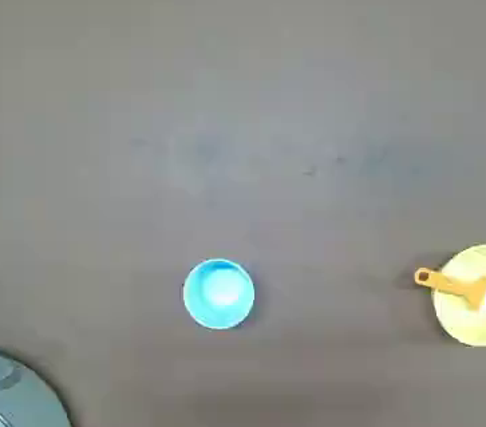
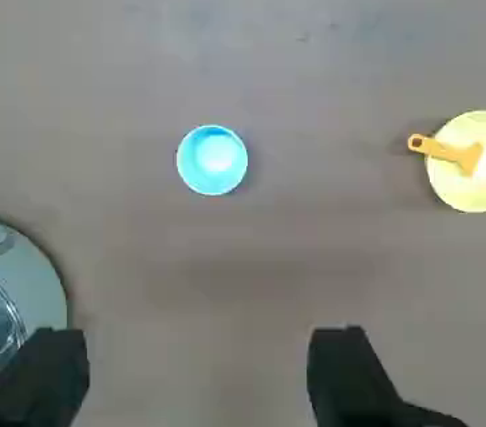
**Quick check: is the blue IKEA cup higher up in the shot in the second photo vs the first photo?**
yes

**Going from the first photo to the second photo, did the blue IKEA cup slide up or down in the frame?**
up

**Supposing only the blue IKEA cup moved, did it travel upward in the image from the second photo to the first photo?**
no

